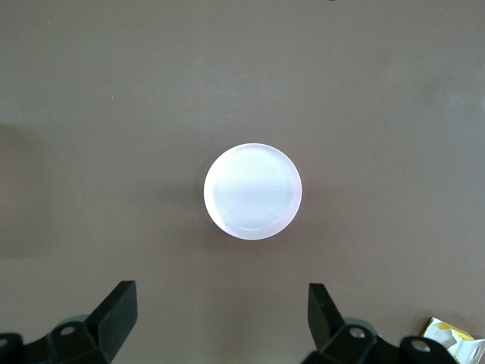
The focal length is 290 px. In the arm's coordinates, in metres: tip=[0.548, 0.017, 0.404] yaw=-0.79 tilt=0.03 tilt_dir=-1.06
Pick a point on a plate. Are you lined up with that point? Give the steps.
Plate: at (253, 182)
Going straight down, the gripper lands at: (229, 188)
Offset right in the picture ≈ 0.045 m
Offset up in the picture ≈ 0.010 m
Picture right, in the arm's axes = (cos(yaw), sin(yaw)) = (cos(-0.79), sin(-0.79)) = (0.704, -0.710)
Picture up, in the arm's axes = (-sin(yaw), cos(yaw)) = (0.710, 0.704)
Move = offset right × picture right + offset up × picture up = 0.045 × (0.704, -0.710) + 0.010 × (0.710, 0.704) = (0.039, -0.025) m
Goal = tip + move = (0.548, 0.017) + (0.039, -0.025) = (0.587, -0.008) m
Distance to move = √(0.039² + (-0.025)²) = 0.046 m
Lined up (within 0.02 m)? 0.046 ≥ 0.02, so no
